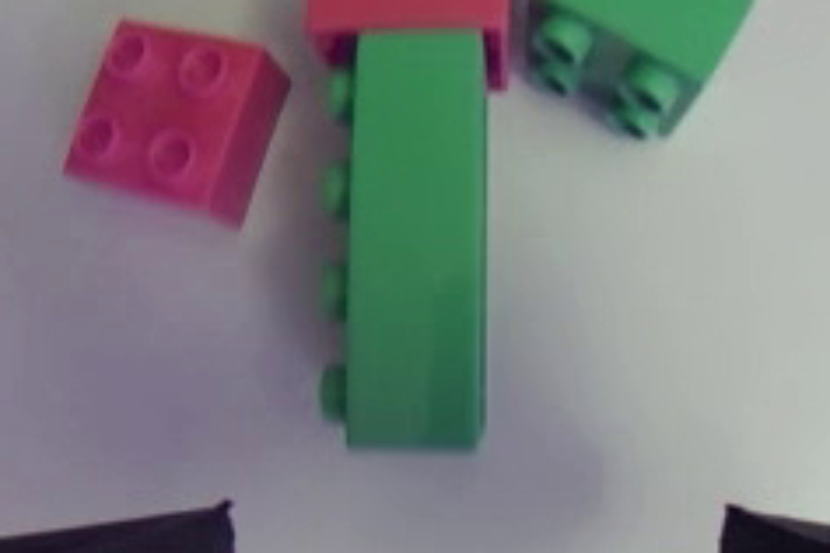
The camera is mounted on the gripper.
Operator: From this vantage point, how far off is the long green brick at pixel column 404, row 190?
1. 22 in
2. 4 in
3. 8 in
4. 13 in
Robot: 2
